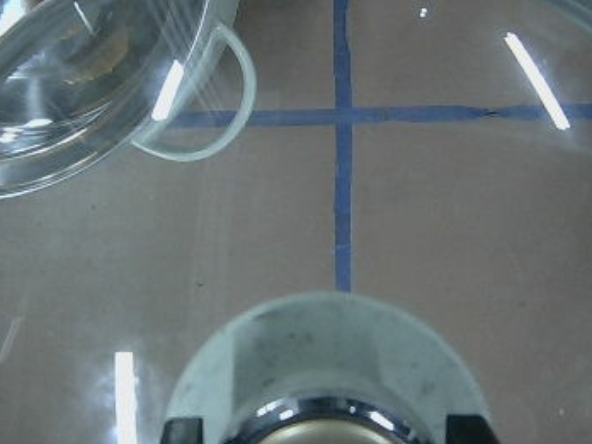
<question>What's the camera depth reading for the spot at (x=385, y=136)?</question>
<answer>49.3 cm</answer>
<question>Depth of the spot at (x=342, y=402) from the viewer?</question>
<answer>14.4 cm</answer>
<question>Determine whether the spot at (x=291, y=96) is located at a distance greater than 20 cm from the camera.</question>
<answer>Yes</answer>
